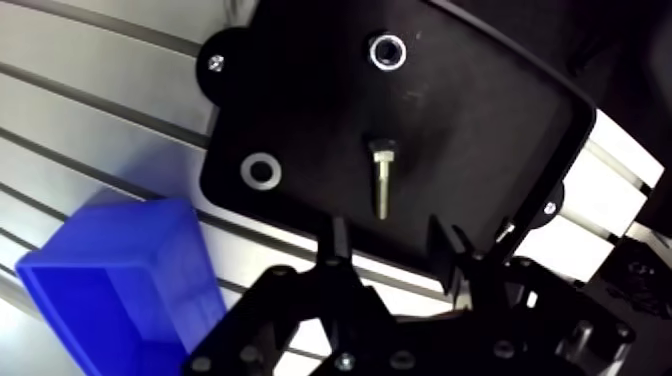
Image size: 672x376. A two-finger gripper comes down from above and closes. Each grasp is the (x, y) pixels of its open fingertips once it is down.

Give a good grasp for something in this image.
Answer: [[352, 181], [407, 175]]

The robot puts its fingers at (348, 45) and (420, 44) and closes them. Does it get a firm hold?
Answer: Yes

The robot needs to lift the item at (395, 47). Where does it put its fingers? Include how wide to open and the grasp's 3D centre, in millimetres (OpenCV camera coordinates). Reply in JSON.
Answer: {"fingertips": [[360, 79], [409, 20]], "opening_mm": 40, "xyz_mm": [32, -72, 184]}

